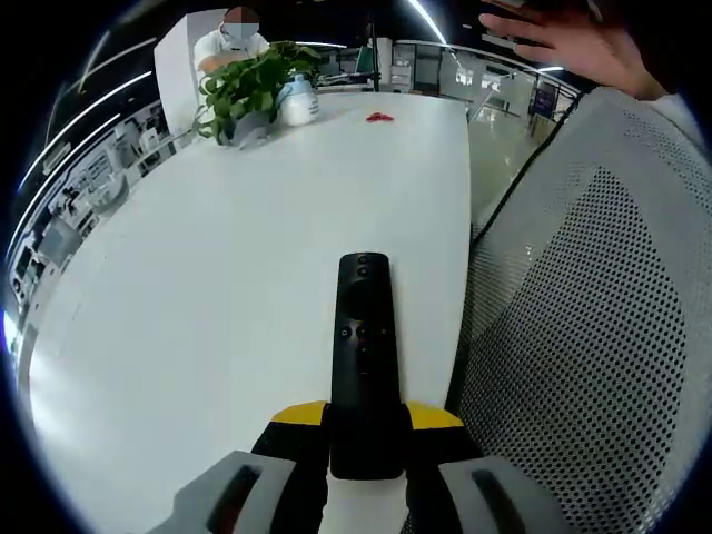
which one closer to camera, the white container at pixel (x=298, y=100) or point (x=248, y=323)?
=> point (x=248, y=323)
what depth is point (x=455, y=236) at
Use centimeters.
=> 22.0 centimeters
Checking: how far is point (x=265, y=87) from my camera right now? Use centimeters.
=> 40.6 centimeters
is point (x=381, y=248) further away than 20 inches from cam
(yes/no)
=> no
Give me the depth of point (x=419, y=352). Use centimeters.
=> 15.5 centimeters
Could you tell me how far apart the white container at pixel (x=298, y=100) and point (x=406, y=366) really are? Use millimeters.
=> 640 millimeters
